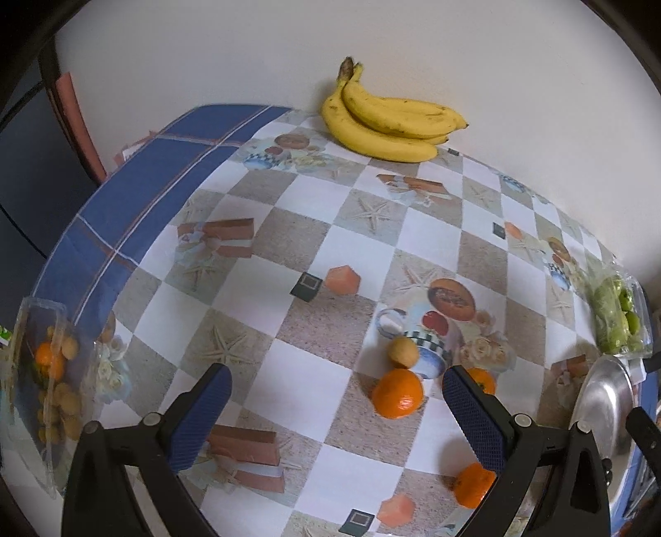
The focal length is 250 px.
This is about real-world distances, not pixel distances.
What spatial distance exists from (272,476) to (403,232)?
0.832 ft

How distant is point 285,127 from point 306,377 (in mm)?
369

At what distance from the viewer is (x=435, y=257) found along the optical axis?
0.241 metres

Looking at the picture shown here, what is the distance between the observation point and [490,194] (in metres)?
0.301

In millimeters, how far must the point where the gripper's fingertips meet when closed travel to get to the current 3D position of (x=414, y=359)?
79

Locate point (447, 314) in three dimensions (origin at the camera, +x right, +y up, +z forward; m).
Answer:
(0.103, -0.022, 0.215)

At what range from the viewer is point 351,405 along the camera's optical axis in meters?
0.179

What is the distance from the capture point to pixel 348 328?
0.206m

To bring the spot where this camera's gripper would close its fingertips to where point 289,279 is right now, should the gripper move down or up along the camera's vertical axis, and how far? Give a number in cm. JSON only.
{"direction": "up", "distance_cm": 4.4}

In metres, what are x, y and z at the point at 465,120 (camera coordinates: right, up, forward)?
(0.205, 0.267, 0.295)

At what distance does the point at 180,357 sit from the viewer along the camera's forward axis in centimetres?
18.4

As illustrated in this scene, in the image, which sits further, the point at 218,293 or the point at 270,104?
the point at 270,104

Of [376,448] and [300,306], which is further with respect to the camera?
[300,306]

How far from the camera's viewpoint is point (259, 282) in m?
0.219

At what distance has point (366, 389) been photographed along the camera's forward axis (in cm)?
18.5

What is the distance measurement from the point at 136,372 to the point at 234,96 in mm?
527

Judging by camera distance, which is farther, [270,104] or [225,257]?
[270,104]

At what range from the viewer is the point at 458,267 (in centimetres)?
23.8

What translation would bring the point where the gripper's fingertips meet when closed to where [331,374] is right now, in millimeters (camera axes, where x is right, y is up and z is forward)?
(-2, -30, 58)

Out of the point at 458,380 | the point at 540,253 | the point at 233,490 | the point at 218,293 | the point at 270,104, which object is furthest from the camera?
the point at 270,104

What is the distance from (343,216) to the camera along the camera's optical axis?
256mm

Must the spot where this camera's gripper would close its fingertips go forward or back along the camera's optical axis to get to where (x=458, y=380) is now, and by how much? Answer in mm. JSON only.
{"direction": "back", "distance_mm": 39}

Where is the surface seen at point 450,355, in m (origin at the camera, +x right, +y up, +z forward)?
(0.100, -0.056, 0.198)

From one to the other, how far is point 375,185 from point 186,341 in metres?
0.262

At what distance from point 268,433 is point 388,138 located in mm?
354

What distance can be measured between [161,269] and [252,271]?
0.347ft

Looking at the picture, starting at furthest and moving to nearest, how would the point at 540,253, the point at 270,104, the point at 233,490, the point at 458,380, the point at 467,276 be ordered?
the point at 270,104, the point at 540,253, the point at 467,276, the point at 233,490, the point at 458,380
